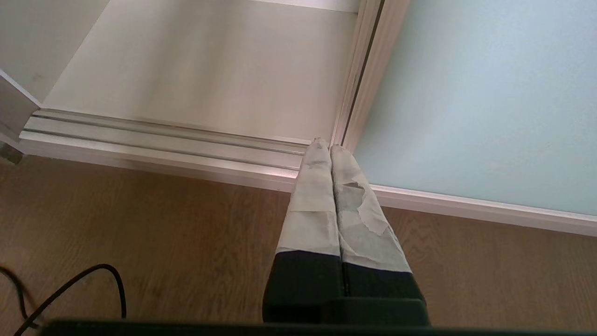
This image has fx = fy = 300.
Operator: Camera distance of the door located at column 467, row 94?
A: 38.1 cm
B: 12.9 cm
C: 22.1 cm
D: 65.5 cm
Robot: A
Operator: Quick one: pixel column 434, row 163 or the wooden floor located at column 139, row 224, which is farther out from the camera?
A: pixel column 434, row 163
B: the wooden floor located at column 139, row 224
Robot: B
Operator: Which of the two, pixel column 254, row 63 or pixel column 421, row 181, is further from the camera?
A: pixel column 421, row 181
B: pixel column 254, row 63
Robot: B
